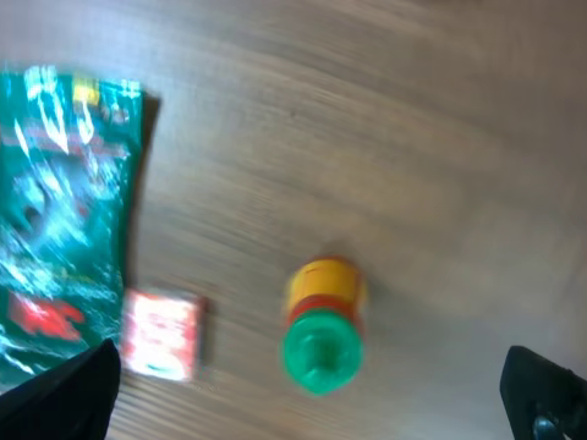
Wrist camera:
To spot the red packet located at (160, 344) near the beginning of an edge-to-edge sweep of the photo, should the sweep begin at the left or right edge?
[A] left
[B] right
[A]

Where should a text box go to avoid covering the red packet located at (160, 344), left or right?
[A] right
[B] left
[A]

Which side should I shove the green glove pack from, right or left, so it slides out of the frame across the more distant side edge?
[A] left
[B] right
[A]

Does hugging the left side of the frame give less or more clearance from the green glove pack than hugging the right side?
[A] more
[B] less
[B]

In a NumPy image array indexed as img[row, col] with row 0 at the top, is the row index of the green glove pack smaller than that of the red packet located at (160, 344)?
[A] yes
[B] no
[A]

